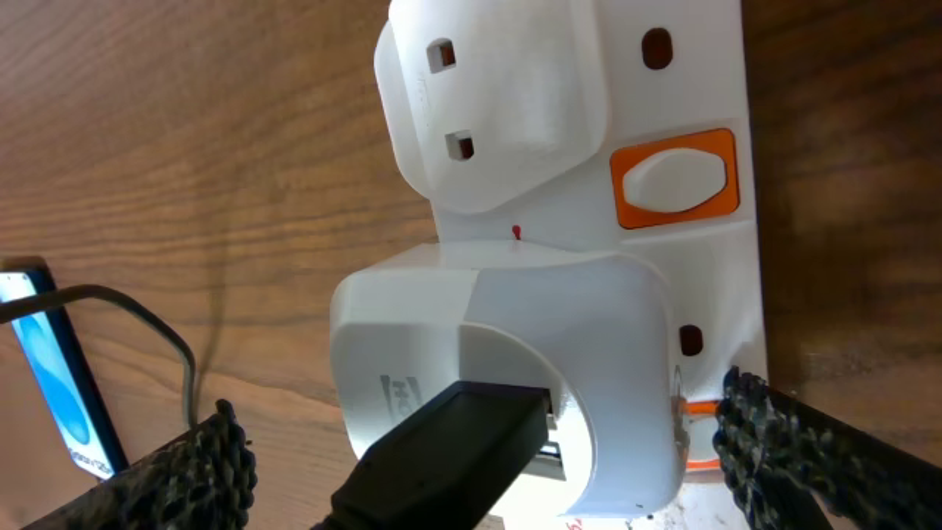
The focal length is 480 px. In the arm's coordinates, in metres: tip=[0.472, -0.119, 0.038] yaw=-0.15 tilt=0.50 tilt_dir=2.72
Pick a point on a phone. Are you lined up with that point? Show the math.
Phone: at (44, 331)
Where the gripper would land: (546, 341)
Offset right in the image ≈ -0.332 m
Offset up in the image ≈ -0.073 m (measured in the arm's xy plane; from this camera angle, the point appears above the landing spot)
Image right, in the arm's axes = (cos(yaw), sin(yaw)) = (cos(-0.15), sin(-0.15)) = (0.989, -0.149)
Image up, in the arm's axes = (-sin(yaw), cos(yaw)) = (0.149, 0.989)
Move = offset right × image right + offset up × image up = -0.332 × (0.989, -0.149) + (-0.073) × (0.149, 0.989) = (-0.339, -0.023) m
Target = tip + move = (0.472, -0.119) + (-0.339, -0.023) = (0.133, -0.142) m
Length of the move = √((-0.339)² + (-0.023)²) = 0.340 m
Lined up (within 0.02 m)? 0.340 ≥ 0.02, so no
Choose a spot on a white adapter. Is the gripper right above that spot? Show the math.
White adapter: at (567, 109)
Where the gripper would land: (546, 341)
Offset right in the image ≈ 0.011 m
Offset up in the image ≈ 0.062 m
Image right, in the arm's axes = (cos(yaw), sin(yaw)) = (cos(-0.15), sin(-0.15)) = (0.989, -0.149)
Image up, in the arm's axes = (-sin(yaw), cos(yaw)) = (0.149, 0.989)
Move = offset right × image right + offset up × image up = 0.011 × (0.989, -0.149) + 0.062 × (0.149, 0.989) = (0.020, 0.060) m
Target = tip + move = (0.472, -0.119) + (0.020, 0.060) = (0.492, -0.059) m
Length of the move = √(0.020² + 0.060²) = 0.063 m
Lined up (within 0.02 m)? 0.063 ≥ 0.02, so no
